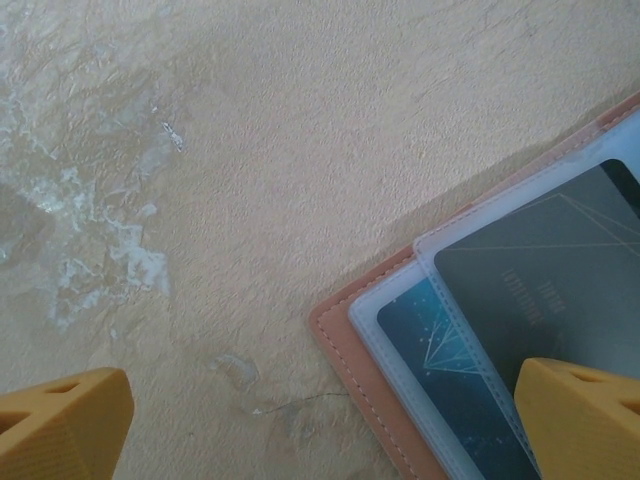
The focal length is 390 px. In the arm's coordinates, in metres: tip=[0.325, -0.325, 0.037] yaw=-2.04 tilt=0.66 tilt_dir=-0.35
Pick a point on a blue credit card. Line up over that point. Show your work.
Blue credit card: pixel (416, 324)
Where the gripper would land: (324, 369)
Error right in the image ≈ 0.024 m
Error up in the image ≈ 0.013 m
Image right, in the arm's axes = (cos(yaw), sin(yaw)) = (cos(-2.04), sin(-2.04)) = (-0.452, -0.892)
Image up, in the arm's axes = (-sin(yaw), cos(yaw)) = (0.892, -0.452)
Move = error right × image right + error up × image up = 0.024 × (-0.452, -0.892) + 0.013 × (0.892, -0.452) = (0.001, -0.027) m
Target = tip + move = (0.325, -0.325) + (0.001, -0.027) = (0.326, -0.352) m
Length of the move = √(0.001² + (-0.027)²) = 0.027 m
Already lined up (within 0.02 m)? 0.027 ≥ 0.02, so no
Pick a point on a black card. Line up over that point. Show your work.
Black card: pixel (543, 282)
Where the gripper would land: (324, 369)
Error right in the image ≈ 0.056 m
Error up in the image ≈ 0.024 m
Image right, in the arm's axes = (cos(yaw), sin(yaw)) = (cos(-2.04), sin(-2.04)) = (-0.452, -0.892)
Image up, in the arm's axes = (-sin(yaw), cos(yaw)) = (0.892, -0.452)
Move = error right × image right + error up × image up = 0.056 × (-0.452, -0.892) + 0.024 × (0.892, -0.452) = (-0.004, -0.061) m
Target = tip + move = (0.325, -0.325) + (-0.004, -0.061) = (0.321, -0.386) m
Length of the move = √((-0.004)² + (-0.061)²) = 0.061 m
Already lined up (within 0.02 m)? 0.061 ≥ 0.02, so no
